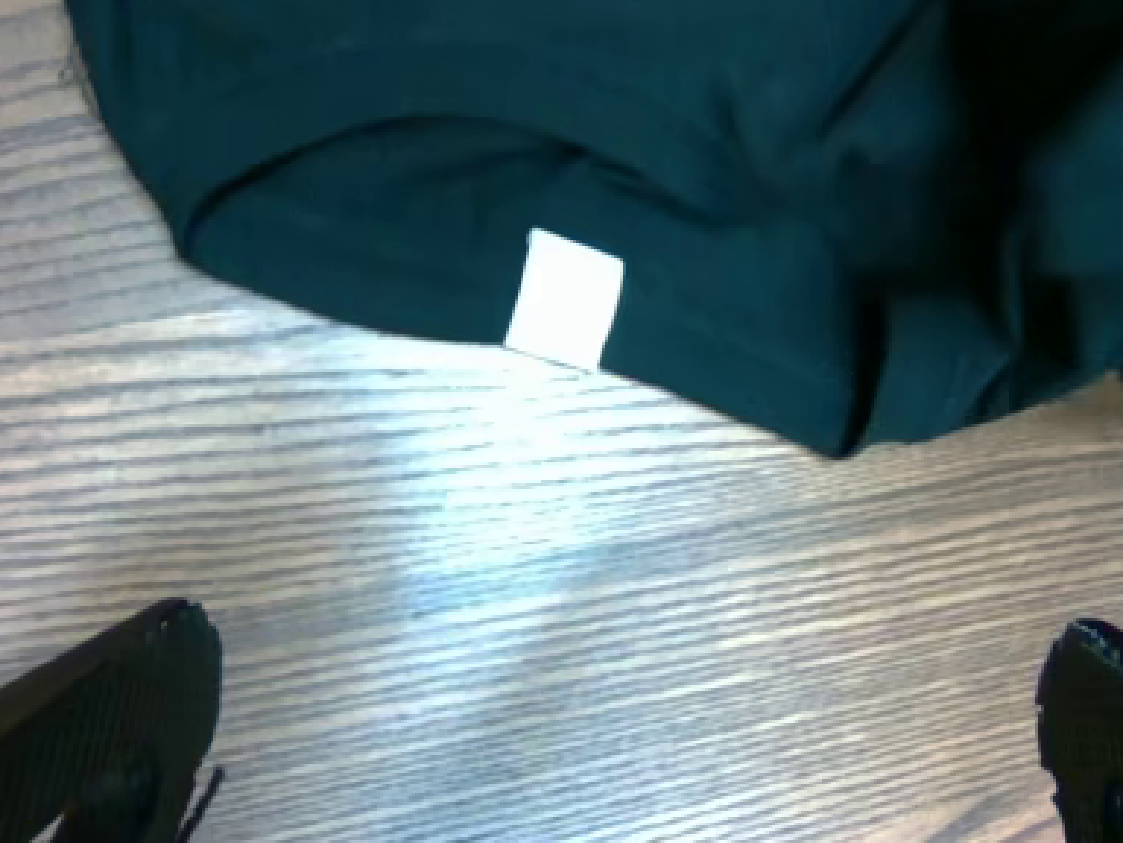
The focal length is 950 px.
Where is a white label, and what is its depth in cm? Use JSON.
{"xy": [565, 291], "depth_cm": 26.0}
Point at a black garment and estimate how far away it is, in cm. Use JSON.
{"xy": [969, 156], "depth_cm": 29.8}
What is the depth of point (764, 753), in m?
0.255
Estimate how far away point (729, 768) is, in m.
0.252
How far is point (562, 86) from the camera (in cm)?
26.4
